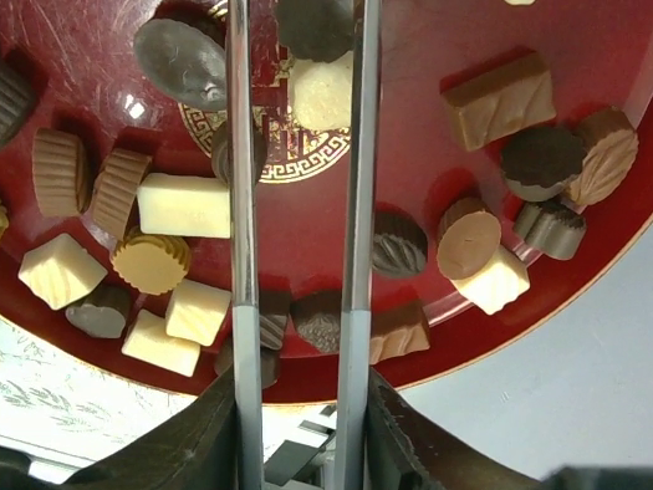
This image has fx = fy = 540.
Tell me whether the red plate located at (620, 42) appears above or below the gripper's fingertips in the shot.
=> In the shot, the red plate located at (620, 42) is above the gripper's fingertips.
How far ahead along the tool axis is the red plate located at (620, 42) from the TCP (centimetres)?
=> Counting only the direction the gripper points, the red plate located at (620, 42) is ahead of the jaw tips by 10.4 cm.
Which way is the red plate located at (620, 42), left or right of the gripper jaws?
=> With the gripper as reference, the red plate located at (620, 42) sits to the right.
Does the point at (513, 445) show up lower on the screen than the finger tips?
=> Yes.
